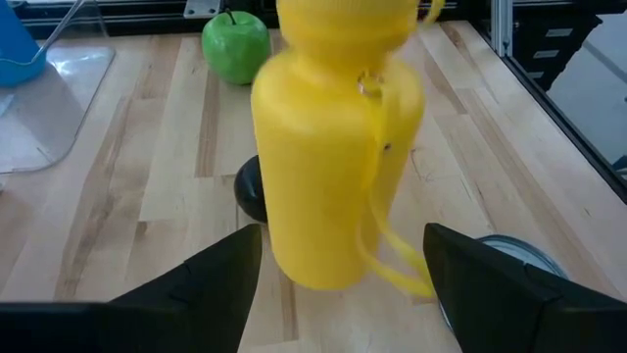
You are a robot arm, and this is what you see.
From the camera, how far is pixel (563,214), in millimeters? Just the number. 291
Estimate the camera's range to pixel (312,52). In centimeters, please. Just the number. 10.3
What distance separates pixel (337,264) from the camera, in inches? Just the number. 6.6
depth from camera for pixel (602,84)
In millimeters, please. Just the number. 1861
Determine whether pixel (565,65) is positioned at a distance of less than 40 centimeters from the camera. no
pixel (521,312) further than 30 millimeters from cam yes
